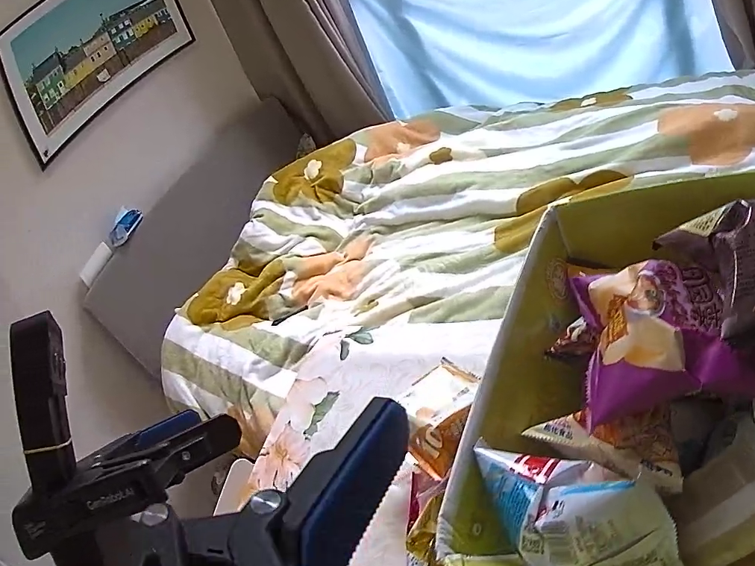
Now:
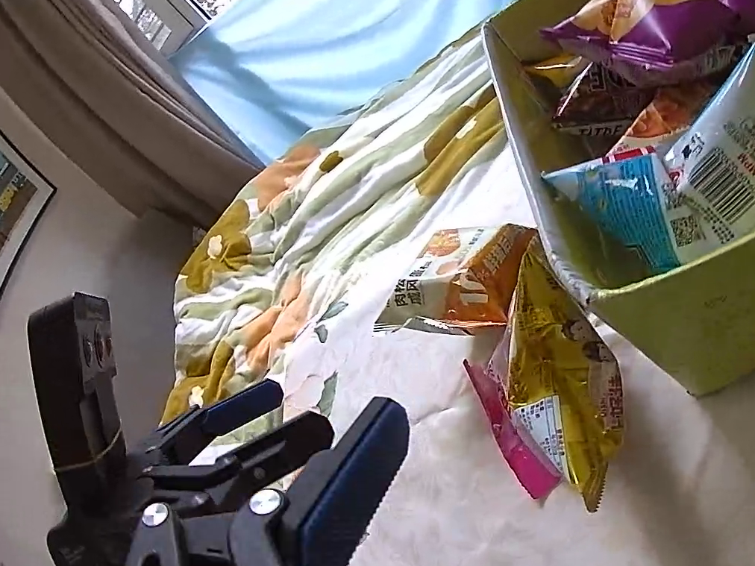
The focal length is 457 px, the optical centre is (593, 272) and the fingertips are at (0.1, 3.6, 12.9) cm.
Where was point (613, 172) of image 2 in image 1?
[511, 480]
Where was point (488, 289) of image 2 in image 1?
[443, 447]
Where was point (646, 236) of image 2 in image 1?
[510, 527]
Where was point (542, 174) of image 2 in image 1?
[476, 443]
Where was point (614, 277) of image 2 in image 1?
[482, 535]
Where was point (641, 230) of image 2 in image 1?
[509, 522]
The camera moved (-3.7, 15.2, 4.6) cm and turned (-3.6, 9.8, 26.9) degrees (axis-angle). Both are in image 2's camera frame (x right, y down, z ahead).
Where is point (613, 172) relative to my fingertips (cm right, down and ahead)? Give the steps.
Same point in image 1: (511, 480)
Lens distortion: too large to triangulate
Depth ≈ 17.4 cm
Right of the camera = (x - centre x) * depth / focal length = (613 - 593) * 17.4 / 457 = 0.8 cm
Down from the camera = (y - centre y) * depth / focal length = (172 - 272) * 17.4 / 457 = -3.8 cm
Offset = (right, down, depth) - fingertips = (0.8, -3.8, 17.4) - (0.1, 3.6, 12.9) = (0.7, -7.4, 4.5) cm
Between the fingers? no
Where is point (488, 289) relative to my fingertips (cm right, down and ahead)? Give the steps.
Same point in image 1: (443, 447)
Lens distortion: too large to triangulate
Depth ≈ 25.9 cm
Right of the camera ≈ -6.1 cm
Down from the camera ≈ 1.0 cm
Offset = (right, down, depth) - fingertips = (-6.1, 1.0, 25.9) - (0.1, 3.6, 12.9) = (-6.2, -2.6, 13.0) cm
Between the fingers? no
